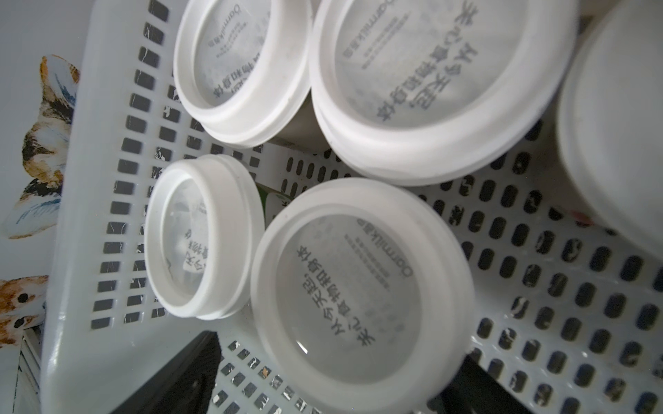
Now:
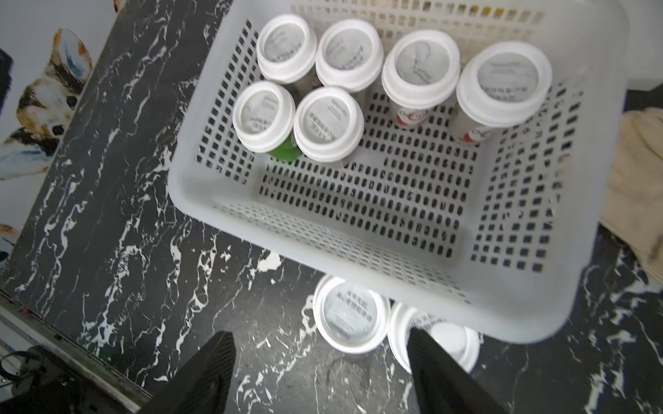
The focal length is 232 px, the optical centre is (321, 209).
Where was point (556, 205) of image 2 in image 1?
out of view
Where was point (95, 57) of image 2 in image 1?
hidden
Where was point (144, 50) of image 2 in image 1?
hidden
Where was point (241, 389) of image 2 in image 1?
out of view
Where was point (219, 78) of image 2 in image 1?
[111, 157]
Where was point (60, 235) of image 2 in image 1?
hidden
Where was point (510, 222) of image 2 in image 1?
out of view
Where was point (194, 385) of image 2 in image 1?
on the gripper
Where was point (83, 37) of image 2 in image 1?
[73, 59]
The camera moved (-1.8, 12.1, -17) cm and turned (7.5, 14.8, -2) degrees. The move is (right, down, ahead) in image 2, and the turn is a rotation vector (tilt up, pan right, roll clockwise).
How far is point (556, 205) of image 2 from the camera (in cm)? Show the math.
Same point in image 1: out of view, so can't triangulate
Depth by eye ≈ 17.2 cm
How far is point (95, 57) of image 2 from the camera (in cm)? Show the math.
Same point in image 1: hidden, so can't triangulate
Depth by eye ≈ 49.8 cm
